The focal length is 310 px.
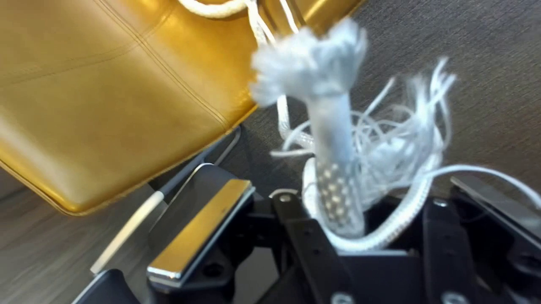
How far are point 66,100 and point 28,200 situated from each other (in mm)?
1031

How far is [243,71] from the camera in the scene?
0.499m

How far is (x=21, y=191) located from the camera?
114.9 centimetres

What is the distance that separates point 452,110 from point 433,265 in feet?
3.933

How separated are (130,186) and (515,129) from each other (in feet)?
4.033

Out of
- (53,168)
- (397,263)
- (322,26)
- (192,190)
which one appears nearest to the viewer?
(397,263)

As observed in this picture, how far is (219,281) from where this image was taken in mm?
87

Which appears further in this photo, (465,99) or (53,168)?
(465,99)

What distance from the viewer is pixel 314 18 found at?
435 millimetres

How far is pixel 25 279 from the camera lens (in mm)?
1027

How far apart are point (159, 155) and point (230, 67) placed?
18.9cm

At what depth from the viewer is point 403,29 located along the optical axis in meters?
1.063

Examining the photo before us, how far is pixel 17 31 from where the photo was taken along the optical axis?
38.7 centimetres

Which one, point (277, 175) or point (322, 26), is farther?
point (277, 175)

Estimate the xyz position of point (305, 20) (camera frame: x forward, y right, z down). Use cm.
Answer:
(43.9, 5.0, -18.7)

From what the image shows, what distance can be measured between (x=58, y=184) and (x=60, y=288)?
0.998 metres

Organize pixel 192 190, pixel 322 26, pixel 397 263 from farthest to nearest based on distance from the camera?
1. pixel 192 190
2. pixel 322 26
3. pixel 397 263

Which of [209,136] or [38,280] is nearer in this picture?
[209,136]

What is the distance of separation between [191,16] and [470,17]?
944mm

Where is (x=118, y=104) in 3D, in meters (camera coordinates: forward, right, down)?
(0.419, -0.205, -0.065)

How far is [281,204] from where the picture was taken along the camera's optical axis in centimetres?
12.4

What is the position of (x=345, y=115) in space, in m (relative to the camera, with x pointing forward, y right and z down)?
(0.134, 0.032, -0.016)

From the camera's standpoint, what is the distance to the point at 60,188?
1.048 feet
